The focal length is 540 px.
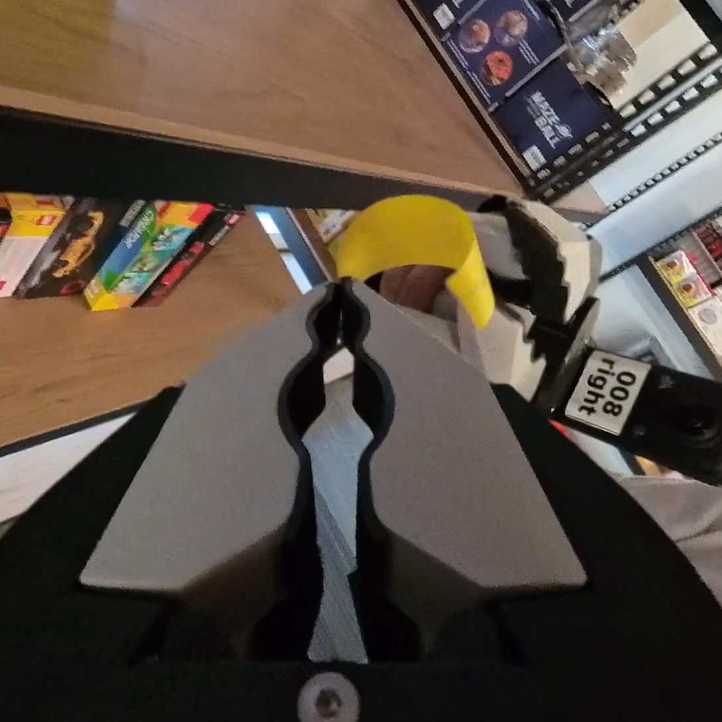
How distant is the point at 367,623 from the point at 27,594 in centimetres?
38.5

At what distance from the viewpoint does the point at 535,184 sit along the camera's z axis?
0.919 m

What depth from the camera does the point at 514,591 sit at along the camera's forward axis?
0.066m

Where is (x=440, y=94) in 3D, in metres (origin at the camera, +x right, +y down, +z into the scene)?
(0.124, -0.425, 0.835)

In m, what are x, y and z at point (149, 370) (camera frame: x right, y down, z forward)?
(-0.331, 0.013, 0.827)

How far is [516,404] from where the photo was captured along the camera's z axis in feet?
0.304

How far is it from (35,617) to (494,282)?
0.693ft

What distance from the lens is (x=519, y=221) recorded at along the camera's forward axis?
164mm

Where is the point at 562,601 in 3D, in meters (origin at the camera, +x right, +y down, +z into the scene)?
(0.023, 0.028, 0.065)

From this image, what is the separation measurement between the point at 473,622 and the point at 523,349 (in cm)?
13.8

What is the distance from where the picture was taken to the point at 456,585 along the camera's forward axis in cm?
6.7

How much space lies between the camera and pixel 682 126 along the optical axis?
277.1 centimetres

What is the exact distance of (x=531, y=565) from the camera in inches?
2.69

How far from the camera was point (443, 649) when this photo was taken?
0.195 feet

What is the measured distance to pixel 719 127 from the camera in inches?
106.28
